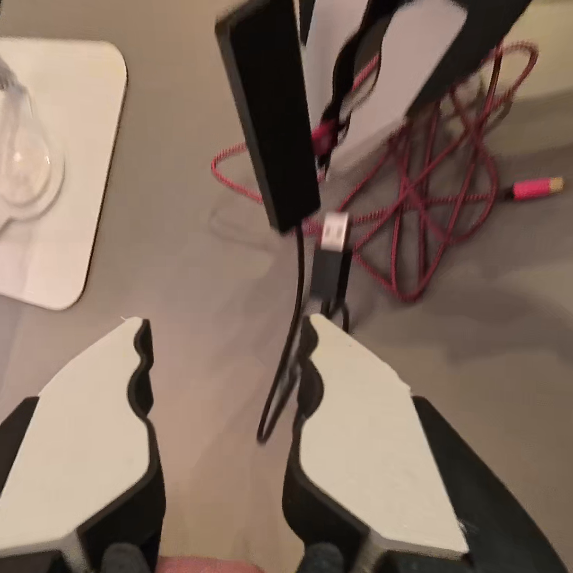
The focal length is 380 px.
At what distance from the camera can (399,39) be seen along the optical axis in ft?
0.603

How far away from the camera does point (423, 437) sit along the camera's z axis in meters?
0.081

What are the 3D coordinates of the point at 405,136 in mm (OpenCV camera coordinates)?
(75, -96, 294)

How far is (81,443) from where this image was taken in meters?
0.068

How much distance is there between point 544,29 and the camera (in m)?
0.290

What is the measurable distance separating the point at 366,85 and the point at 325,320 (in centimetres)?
23.4

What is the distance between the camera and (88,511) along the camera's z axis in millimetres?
55

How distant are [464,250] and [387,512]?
0.242 metres

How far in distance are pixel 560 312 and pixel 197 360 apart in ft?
0.795

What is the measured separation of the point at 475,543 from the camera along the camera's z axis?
6.0cm

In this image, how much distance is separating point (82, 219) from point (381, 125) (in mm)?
251

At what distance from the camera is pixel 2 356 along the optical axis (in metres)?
0.323

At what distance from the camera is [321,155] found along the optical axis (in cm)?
23.6

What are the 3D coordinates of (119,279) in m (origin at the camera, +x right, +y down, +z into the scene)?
(-0.146, -0.004, 0.314)

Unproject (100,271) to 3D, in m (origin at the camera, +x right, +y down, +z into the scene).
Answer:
(-0.165, -0.012, 0.318)

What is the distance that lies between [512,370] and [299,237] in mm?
161

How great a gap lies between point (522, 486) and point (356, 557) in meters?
0.248

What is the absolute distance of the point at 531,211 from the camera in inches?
10.86
